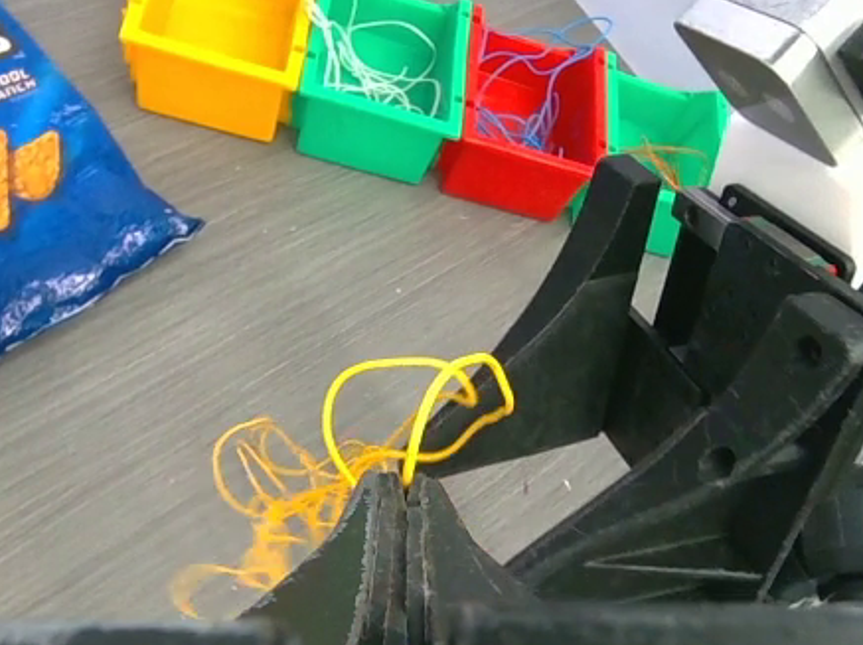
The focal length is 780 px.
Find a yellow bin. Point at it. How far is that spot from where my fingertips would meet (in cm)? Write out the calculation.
Where the fingertips would meet: at (403, 489), depth ≈ 14.9 cm
Yellow bin: at (214, 30), depth ≈ 62.2 cm
Ahead = object depth − fingertip depth = 62.2 − 14.9 = 47.3 cm
Right of the fingertips ≈ -16.3 cm
Down from the fingertips ≈ -31.3 cm
Total distance = √(ahead² + right² + down²) = √(47.3² + (-16.3)² + (-31.3)²) = 59.0 cm
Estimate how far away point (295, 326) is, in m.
0.555
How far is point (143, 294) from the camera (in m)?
0.527
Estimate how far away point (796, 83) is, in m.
0.161
